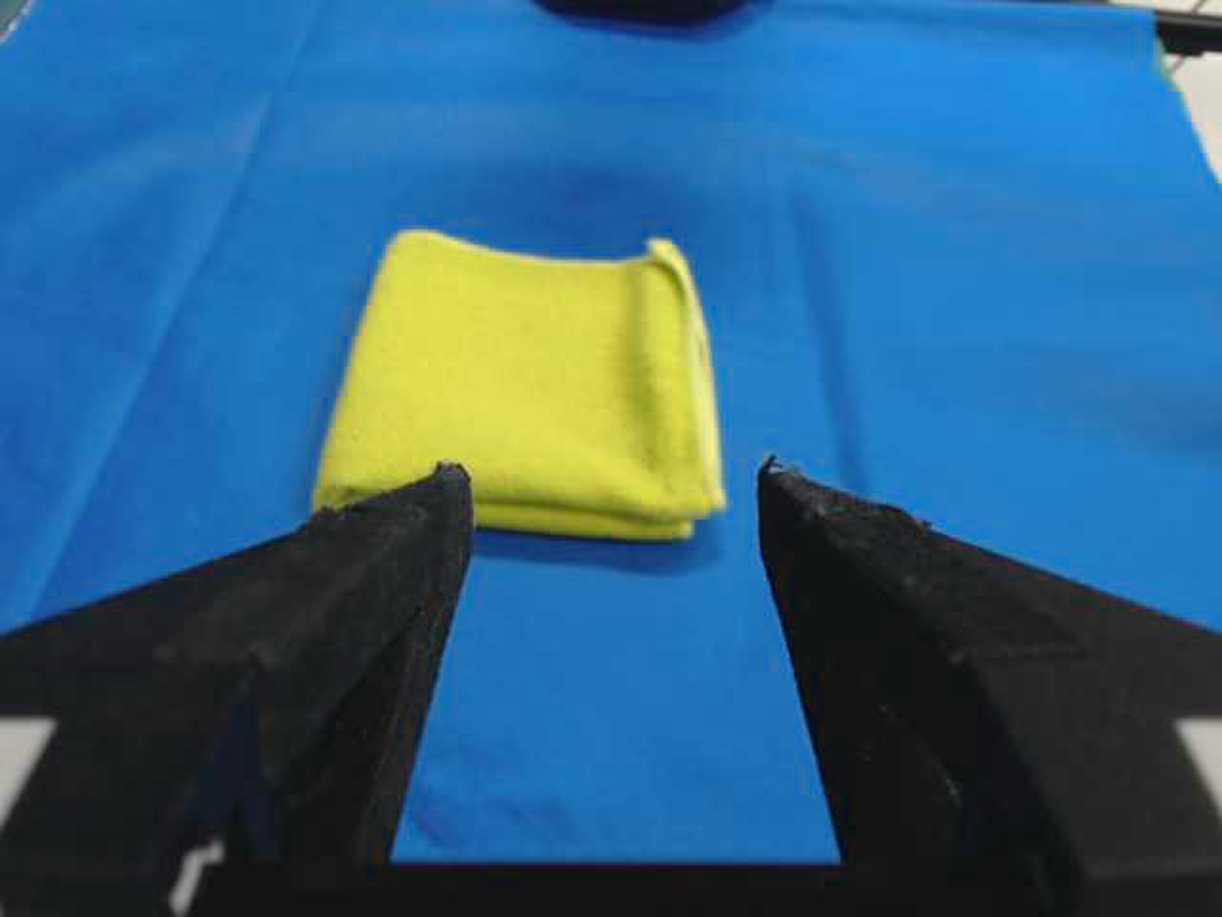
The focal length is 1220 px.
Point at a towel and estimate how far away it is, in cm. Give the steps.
Pixel: (558, 377)
Edges: (345, 378), (713, 393)
Span in pixels = sqrt((713 - 345)^2 + (393 - 378)^2) = 368 px
True span: about 14.3 cm
Depth = focal length * true span / span in pixels = 1220 * 14.3 / 368 = 47.4 cm
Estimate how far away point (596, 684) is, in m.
0.406
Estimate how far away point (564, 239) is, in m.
0.588
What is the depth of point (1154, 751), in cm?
8.8
